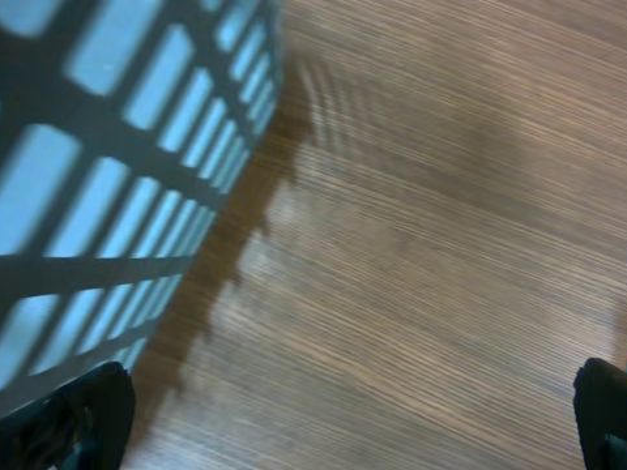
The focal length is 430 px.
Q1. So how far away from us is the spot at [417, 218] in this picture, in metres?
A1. 0.268m

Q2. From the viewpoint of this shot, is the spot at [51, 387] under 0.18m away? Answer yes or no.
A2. Yes

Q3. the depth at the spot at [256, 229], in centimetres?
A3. 27.4cm

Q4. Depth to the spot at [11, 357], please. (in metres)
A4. 0.107m

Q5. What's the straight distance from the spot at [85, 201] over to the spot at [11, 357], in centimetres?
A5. 4.1cm

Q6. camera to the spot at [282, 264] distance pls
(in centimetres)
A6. 27.1cm

